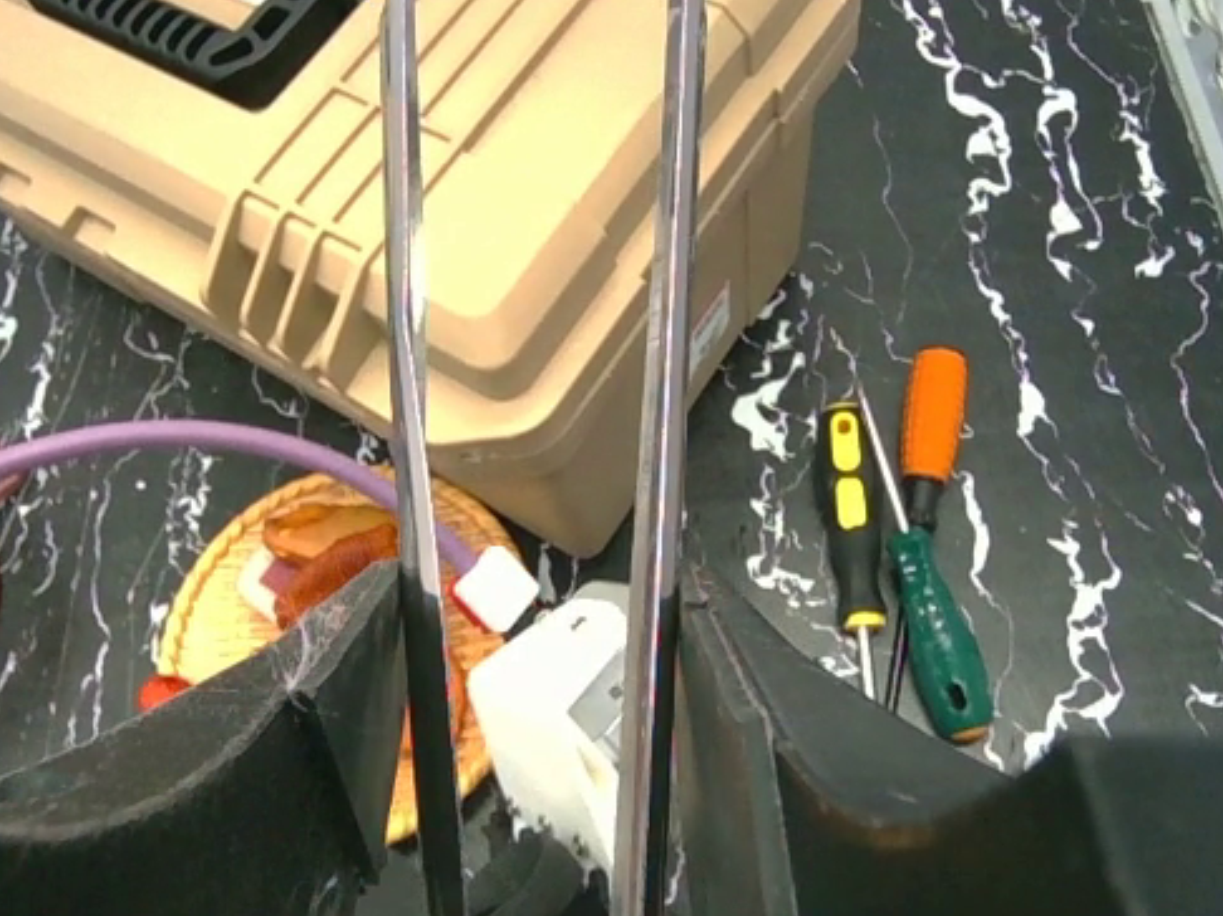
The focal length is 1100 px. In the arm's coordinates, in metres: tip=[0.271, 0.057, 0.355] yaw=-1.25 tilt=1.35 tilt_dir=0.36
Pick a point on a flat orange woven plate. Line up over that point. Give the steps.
Flat orange woven plate: pixel (202, 630)
Where the gripper would land: (720, 866)
Offset right in the image: about -0.234 m
Offset up in the image: about 0.110 m
Image right, in the arm's axes = (cos(yaw), sin(yaw)) = (cos(-1.25), sin(-1.25)) = (0.315, -0.949)
Image up, in the arm's axes = (-sin(yaw), cos(yaw)) = (0.949, 0.315)
Move = offset right * image right + offset up * image up = -0.234 * (0.315, -0.949) + 0.110 * (0.949, 0.315) = (0.031, 0.257) m
Goal = tip + move = (0.271, 0.057) + (0.031, 0.257) = (0.302, 0.314) m
Length of the move = sqrt(0.031^2 + 0.257^2) = 0.259 m
Lined up to begin with (within 0.02 m)? 0.259 >= 0.02, so no
